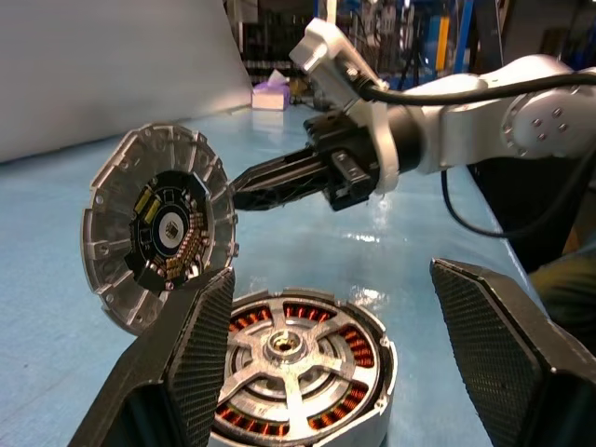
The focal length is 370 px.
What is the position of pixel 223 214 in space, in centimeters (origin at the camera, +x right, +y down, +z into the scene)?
(-3.6, -0.6, 17.7)

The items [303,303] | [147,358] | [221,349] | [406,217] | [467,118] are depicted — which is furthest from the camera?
[406,217]

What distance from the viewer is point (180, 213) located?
155mm

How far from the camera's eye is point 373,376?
144 mm

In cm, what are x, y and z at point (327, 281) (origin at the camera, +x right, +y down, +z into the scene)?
(2.1, 4.0, 26.7)

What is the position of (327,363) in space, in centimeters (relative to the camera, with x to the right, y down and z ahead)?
(1.2, 5.6, 14.9)

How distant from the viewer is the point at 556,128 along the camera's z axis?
0.227m

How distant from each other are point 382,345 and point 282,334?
0.143 feet

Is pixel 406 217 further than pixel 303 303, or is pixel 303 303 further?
pixel 406 217

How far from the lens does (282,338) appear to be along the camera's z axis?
161mm

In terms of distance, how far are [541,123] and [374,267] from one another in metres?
0.147

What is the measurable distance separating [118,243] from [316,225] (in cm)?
24.5

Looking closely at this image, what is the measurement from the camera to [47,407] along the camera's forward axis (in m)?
0.167

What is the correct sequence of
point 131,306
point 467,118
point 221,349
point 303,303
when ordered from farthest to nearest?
1. point 467,118
2. point 303,303
3. point 131,306
4. point 221,349

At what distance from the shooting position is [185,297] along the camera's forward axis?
8.3 centimetres

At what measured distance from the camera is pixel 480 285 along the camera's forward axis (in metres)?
0.082

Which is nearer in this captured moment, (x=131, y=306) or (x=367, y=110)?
(x=131, y=306)

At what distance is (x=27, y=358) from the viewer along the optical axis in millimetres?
193

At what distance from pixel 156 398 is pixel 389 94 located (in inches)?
7.43

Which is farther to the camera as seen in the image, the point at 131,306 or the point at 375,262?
the point at 375,262

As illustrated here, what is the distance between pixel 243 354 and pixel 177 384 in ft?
0.313

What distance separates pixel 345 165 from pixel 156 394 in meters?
0.179

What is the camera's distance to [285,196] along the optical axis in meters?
0.233
